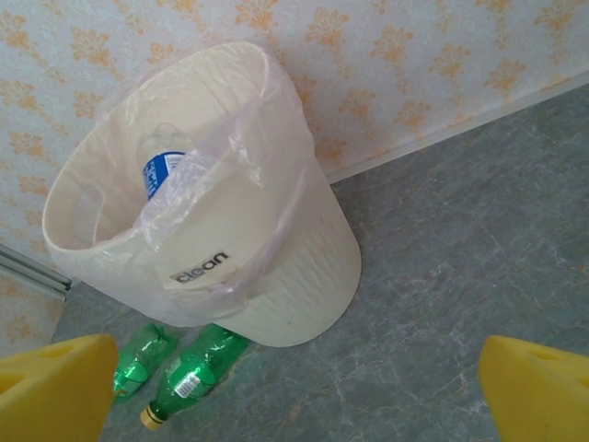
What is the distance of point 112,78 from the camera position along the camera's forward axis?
50.3 centimetres

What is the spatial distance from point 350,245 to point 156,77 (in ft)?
1.029

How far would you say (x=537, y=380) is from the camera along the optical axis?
0.240ft

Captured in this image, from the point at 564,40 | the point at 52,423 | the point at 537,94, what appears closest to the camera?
the point at 52,423

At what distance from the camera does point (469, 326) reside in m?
0.397

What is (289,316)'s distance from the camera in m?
0.406

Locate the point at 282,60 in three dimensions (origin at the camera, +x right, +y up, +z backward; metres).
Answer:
(-0.021, 0.220, -0.500)

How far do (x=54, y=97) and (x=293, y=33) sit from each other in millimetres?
356

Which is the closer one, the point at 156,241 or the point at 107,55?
the point at 156,241

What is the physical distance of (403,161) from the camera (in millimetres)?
578

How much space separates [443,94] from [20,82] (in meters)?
0.615

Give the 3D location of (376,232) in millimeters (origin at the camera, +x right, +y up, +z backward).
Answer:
(114, -21, -523)

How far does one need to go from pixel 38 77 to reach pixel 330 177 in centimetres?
45.9

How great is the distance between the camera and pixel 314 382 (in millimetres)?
439

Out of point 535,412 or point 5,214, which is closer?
point 535,412

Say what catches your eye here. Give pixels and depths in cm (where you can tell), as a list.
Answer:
- bin (277, 277): 34.8 cm
- blue-labelled bottle (161, 169)

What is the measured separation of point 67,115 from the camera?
54.0 cm

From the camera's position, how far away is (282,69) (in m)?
0.325
